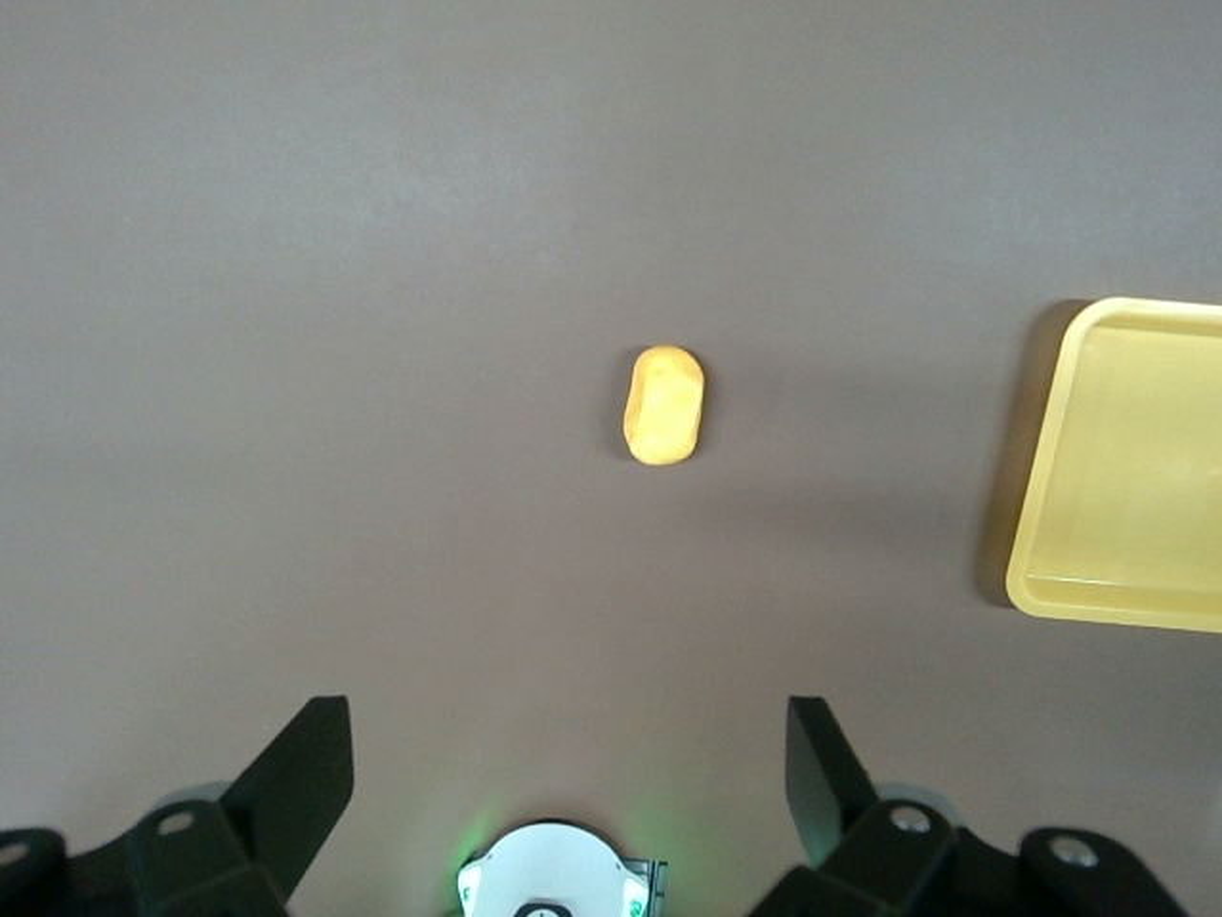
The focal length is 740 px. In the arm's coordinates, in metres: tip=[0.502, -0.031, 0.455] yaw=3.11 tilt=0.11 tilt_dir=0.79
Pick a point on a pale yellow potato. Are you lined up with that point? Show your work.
Pale yellow potato: at (669, 377)
Where the gripper would land: (643, 455)
Error right in the picture ≈ 0.021 m
Error up in the picture ≈ 0.062 m
Picture right, in the arm's axes = (cos(yaw), sin(yaw)) = (cos(3.11), sin(3.11)) = (-1.000, 0.032)
Picture up, in the arm's axes = (-sin(yaw), cos(yaw)) = (-0.032, -1.000)
Move = error right × picture right + error up × picture up = 0.021 × (-1.000, 0.032) + 0.062 × (-0.032, -1.000) = (-0.023, -0.061) m
Target = tip + move = (0.502, -0.031) + (-0.023, -0.061) = (0.479, -0.092) m
Distance to move = √((-0.023)² + (-0.061)²) = 0.065 m
Lined up (within 0.02 m)? 0.065 ≥ 0.02, so no
